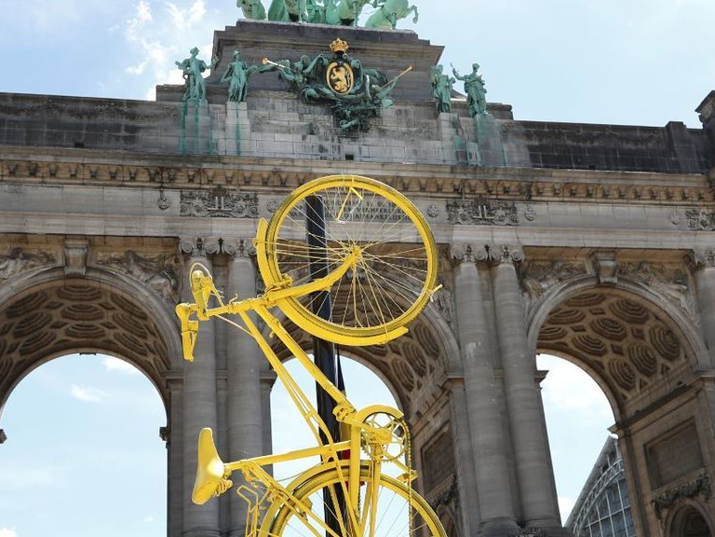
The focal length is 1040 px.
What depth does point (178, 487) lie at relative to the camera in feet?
94.1

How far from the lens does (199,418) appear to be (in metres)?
27.8

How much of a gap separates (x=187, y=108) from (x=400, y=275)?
8.31 m

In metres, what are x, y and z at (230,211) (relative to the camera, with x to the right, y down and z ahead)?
(-3.72, -1.68, 30.48)

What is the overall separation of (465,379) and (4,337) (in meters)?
14.2

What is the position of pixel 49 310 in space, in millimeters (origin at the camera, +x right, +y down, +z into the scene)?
(-9655, 1330, 32412)

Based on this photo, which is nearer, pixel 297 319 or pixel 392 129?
pixel 297 319

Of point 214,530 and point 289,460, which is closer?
point 289,460

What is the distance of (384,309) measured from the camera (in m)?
33.2

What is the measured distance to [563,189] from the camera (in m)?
32.8

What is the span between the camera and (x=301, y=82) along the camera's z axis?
32986 mm

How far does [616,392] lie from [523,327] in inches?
364

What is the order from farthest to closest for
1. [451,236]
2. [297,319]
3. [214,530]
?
[451,236], [214,530], [297,319]

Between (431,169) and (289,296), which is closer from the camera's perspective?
(289,296)

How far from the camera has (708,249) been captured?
109 ft

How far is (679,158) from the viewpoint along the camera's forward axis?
115 feet

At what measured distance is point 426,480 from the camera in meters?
35.4

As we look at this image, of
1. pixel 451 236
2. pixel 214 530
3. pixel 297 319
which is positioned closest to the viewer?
pixel 297 319

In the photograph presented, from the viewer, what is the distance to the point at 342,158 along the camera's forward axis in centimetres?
3204

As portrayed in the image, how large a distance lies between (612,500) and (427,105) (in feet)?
112

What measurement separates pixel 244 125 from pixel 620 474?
35.9m

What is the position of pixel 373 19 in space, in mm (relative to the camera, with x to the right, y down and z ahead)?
(594, -9124, 38307)

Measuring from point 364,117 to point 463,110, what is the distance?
11.5 ft
